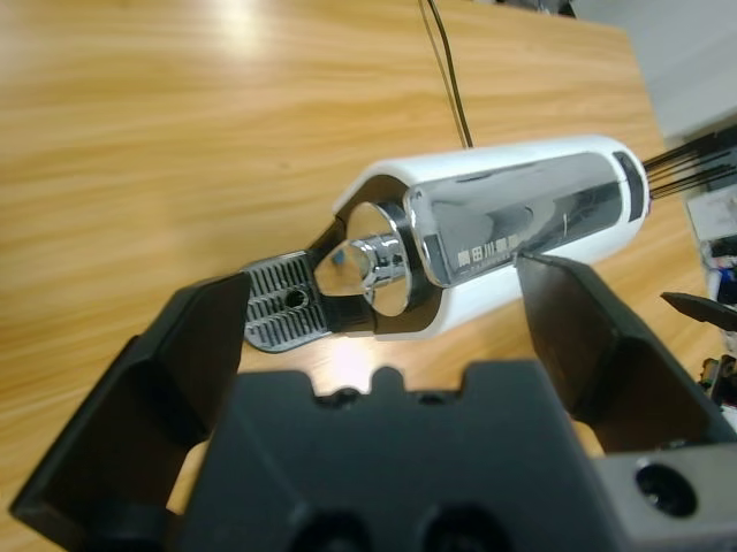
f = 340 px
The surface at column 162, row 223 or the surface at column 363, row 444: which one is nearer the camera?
Closer: the surface at column 363, row 444
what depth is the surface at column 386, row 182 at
The surface at column 386, row 182 sits about 7.3 inches away.
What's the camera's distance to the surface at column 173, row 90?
The surface at column 173, row 90 sits about 12.2 inches away.
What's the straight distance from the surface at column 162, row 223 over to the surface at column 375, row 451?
My estimate is 12.6 inches.
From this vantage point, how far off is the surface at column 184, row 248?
It's about 11.8 inches away.
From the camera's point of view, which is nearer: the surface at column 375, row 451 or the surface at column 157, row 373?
The closer one is the surface at column 375, row 451.
